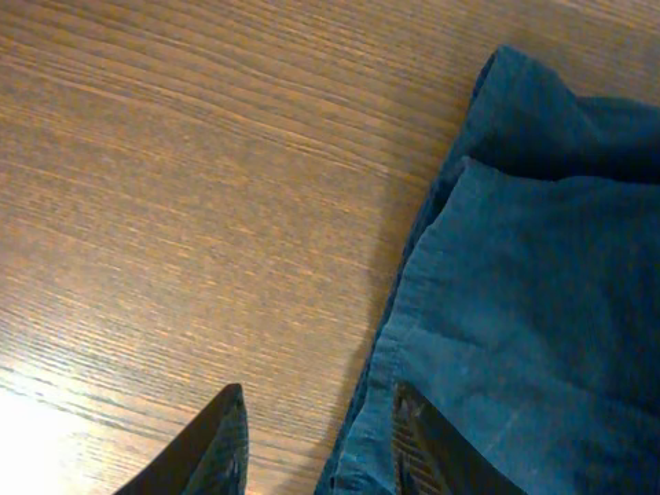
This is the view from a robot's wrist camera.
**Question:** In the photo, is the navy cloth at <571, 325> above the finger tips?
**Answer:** Yes

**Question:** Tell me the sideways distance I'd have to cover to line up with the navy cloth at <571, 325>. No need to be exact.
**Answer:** Right 0.13 metres

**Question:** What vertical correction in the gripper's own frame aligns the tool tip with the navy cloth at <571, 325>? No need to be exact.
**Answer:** Down 0.06 metres

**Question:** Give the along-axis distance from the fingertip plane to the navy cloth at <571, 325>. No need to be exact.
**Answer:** Approx. 0.12 metres

